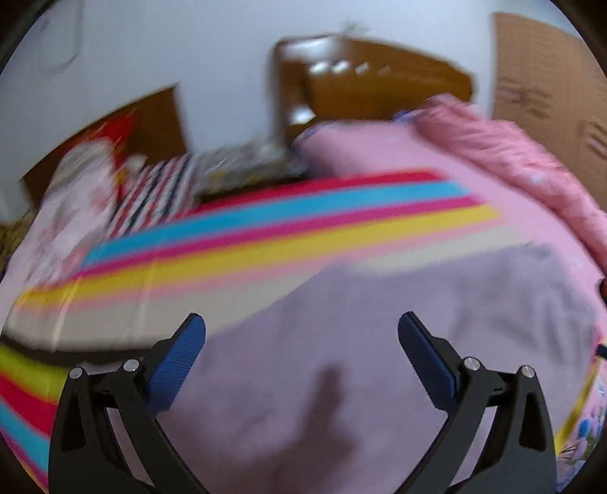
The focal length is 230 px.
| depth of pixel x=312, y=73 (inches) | 41.5 |
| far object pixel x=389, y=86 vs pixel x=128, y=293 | pixel x=389, y=86 |
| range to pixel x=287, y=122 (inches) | 49.6 |
